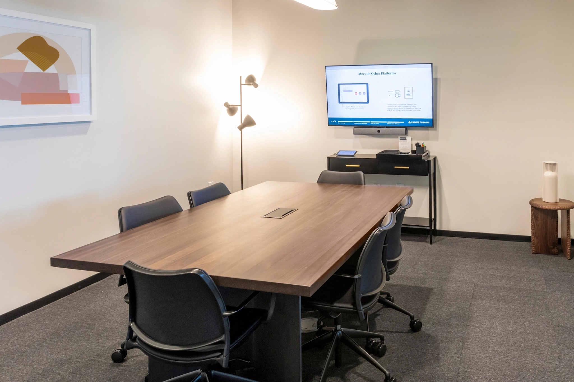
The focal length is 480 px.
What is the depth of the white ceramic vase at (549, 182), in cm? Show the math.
Opposite edges: (550, 161), (550, 202)
Real span ≈ 40.0 cm
Span in the image = 202 − 161 = 41 px
Depth = focal length × real span ÷ span in the image = 480 × 40.0 ÷ 41 = 468.3 cm
